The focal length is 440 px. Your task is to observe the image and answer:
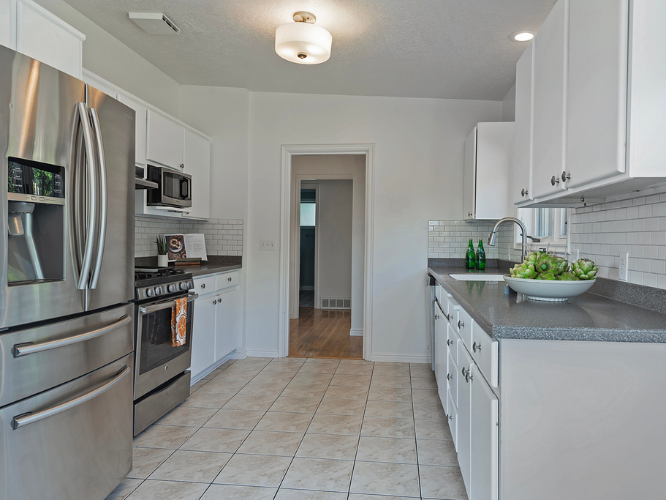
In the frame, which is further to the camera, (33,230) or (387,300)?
(387,300)

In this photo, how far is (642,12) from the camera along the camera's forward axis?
46.8 inches

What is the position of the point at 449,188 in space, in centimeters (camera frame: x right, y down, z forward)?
(110, -58, 412)

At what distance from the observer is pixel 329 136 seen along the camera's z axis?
4.22 metres

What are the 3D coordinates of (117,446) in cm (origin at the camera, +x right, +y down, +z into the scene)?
(-93, 85, 190)

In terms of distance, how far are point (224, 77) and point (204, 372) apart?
8.33 feet

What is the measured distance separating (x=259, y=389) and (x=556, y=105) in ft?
8.92

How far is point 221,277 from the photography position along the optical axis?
3687mm

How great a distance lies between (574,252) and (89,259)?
7.70 feet

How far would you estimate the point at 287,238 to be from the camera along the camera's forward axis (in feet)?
14.0

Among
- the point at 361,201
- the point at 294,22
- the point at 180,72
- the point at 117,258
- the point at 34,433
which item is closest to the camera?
the point at 34,433

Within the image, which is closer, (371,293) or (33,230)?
(33,230)

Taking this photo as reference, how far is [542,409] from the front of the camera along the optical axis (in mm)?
1271

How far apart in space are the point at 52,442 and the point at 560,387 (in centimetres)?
169

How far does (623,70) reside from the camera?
1.22 m

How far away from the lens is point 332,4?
2.57 metres

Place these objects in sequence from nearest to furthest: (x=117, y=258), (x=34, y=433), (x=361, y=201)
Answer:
(x=34, y=433), (x=117, y=258), (x=361, y=201)

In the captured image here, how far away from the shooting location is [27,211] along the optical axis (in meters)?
1.53

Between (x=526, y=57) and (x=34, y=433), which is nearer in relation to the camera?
(x=34, y=433)

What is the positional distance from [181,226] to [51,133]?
2.67 m

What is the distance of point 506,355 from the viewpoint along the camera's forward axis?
1.29 m

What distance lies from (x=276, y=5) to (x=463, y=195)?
7.66 ft

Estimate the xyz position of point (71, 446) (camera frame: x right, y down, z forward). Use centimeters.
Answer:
(-96, 72, 163)
